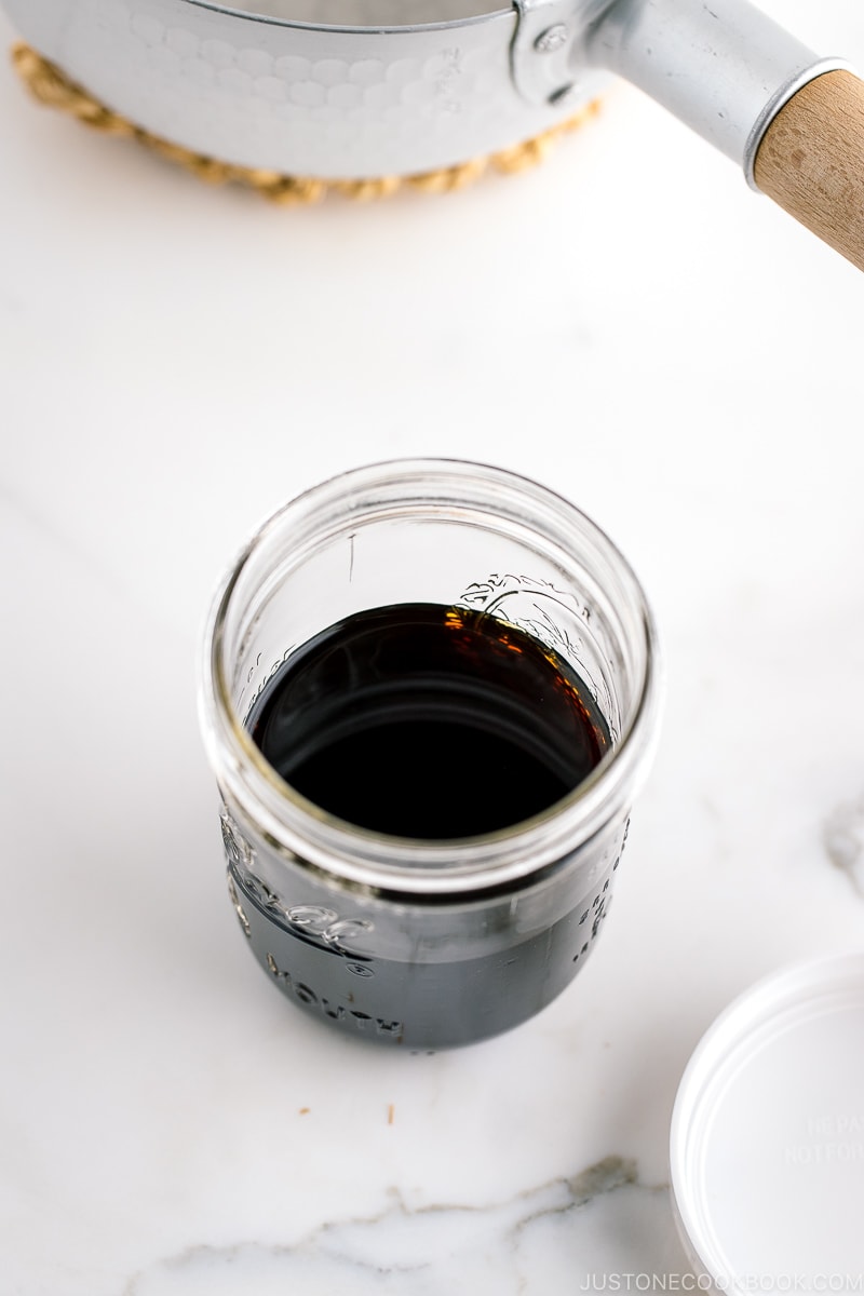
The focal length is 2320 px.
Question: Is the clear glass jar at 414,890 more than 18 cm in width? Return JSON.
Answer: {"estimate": false}

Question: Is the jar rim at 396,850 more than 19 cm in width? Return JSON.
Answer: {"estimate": false}

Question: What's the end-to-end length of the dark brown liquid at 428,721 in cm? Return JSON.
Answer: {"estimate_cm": 7.3}

